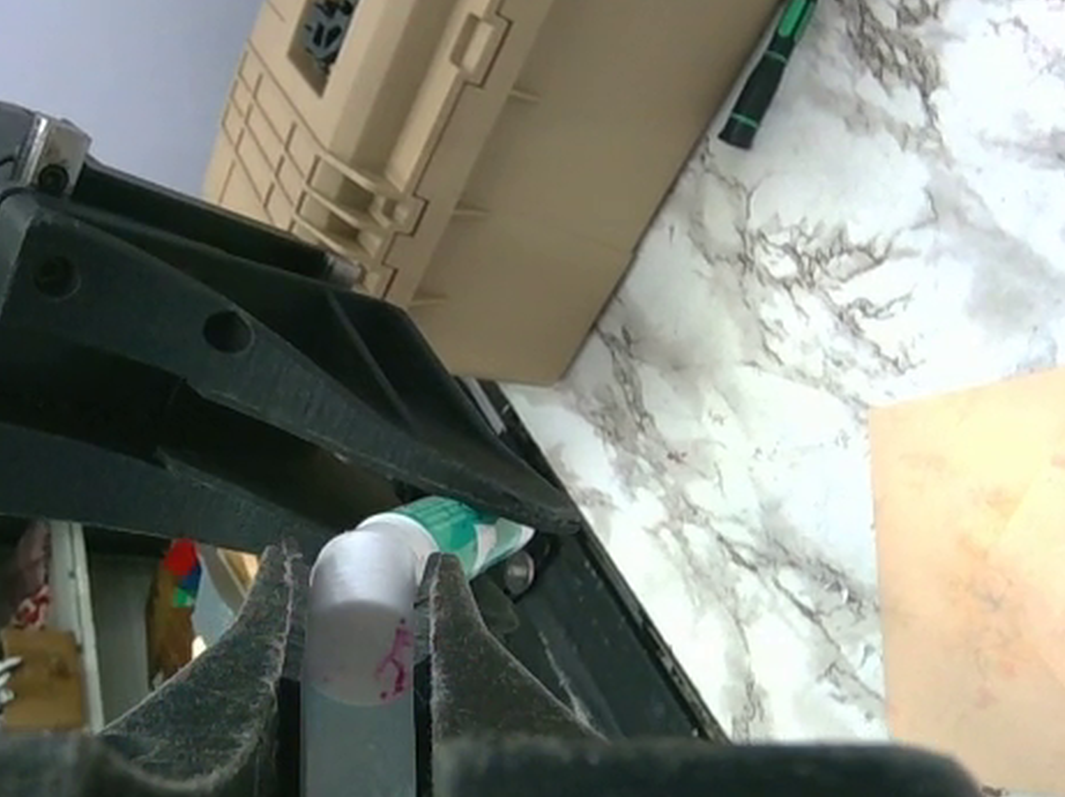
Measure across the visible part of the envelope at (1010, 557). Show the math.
True size ~ 16.1 cm
Edges: (1010, 380), (1010, 788)
Size in pixels = 788 - 380 = 408 px
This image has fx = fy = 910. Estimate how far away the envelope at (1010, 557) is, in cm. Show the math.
Distance from the camera = focal length * true size / size in pixels = 910 * 16.1 / 408 = 35.9 cm
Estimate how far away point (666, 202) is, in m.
0.548
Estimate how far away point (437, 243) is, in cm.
48.4
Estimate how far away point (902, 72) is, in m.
0.426
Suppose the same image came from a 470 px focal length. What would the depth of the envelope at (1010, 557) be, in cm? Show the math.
Distance from the camera = focal length * true size / size in pixels = 470 * 16.1 / 408 = 18.5 cm
